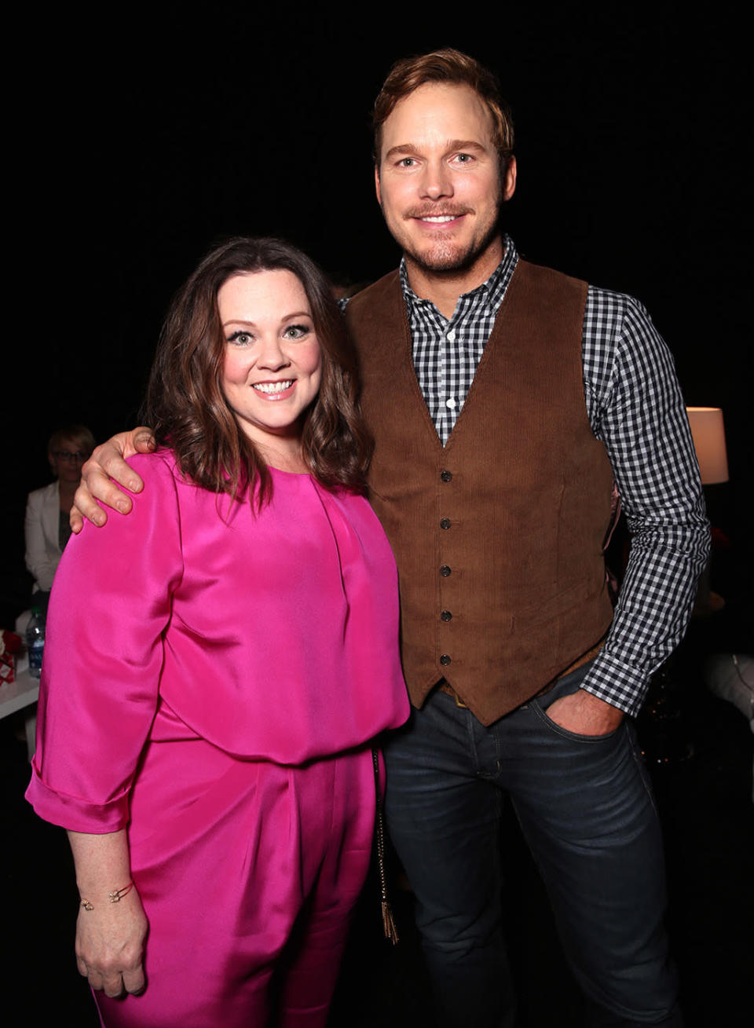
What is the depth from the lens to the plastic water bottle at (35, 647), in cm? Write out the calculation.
Edge pixels: (36, 608), (35, 677)
Physical size across the line of sight: about 26.3 cm
Size in pixels = sqrt((36 - 35)^2 + (677 - 608)^2) = 69 px
Focal length: about 840 px
Distance from the camera = focal length * physical size / size in pixels = 840 * 26.3 / 69 = 320.2 cm
